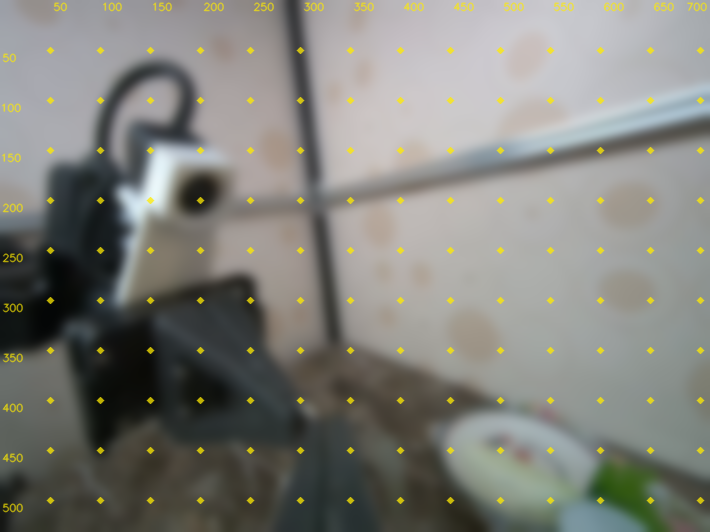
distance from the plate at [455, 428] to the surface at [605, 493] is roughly 19 centimetres
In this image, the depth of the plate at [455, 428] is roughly 49 centimetres.
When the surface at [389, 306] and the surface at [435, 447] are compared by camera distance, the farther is the surface at [389, 306].
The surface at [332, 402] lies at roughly 61 centimetres from the camera.
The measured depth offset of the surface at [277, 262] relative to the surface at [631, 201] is 40 centimetres.
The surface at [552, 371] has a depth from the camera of 54 centimetres.
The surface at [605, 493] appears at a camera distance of 32 centimetres.
